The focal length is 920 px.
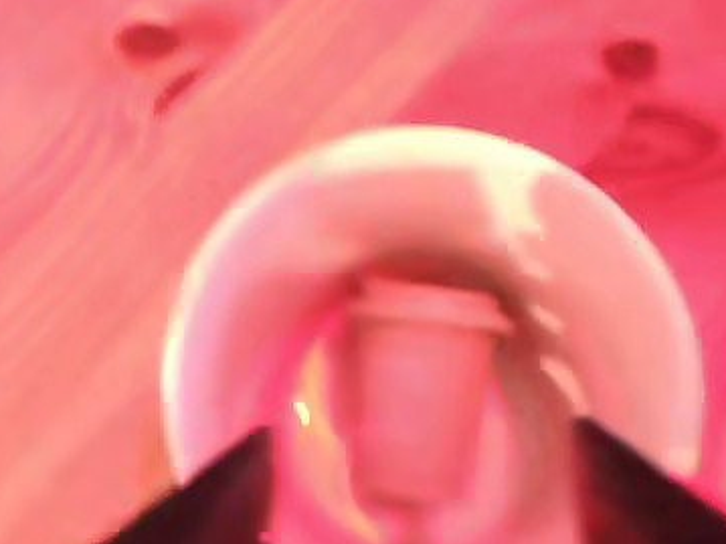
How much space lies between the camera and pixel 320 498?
0.657 feet

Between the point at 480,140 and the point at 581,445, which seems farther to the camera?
the point at 480,140

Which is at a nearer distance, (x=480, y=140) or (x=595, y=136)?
(x=480, y=140)

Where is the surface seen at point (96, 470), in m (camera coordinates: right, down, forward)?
(-0.061, 0.045, 0.213)

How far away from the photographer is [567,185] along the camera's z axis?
0.486ft

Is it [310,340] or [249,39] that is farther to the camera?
[249,39]

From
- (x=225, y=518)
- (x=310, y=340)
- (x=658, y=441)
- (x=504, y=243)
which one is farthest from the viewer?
(x=310, y=340)

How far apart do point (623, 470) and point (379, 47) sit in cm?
15.7

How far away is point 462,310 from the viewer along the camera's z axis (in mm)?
182

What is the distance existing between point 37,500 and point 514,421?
109mm

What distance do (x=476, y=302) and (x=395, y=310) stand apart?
1.6 centimetres

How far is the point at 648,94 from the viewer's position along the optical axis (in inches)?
9.39

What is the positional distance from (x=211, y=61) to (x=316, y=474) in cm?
11.1

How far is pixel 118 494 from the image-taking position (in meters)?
0.21

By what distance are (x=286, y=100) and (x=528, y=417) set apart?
102 mm

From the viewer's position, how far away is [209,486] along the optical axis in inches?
4.40

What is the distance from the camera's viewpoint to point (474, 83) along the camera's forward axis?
0.24 m

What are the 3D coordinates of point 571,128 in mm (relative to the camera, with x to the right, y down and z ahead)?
(54, -37, 236)

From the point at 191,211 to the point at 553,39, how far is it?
0.346 ft

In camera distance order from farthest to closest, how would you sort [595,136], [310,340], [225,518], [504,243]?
1. [595,136]
2. [310,340]
3. [504,243]
4. [225,518]

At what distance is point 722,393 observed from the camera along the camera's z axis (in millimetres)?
218

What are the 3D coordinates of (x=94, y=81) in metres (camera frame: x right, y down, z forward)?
(-0.070, -0.050, 0.239)

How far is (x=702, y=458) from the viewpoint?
0.21 meters
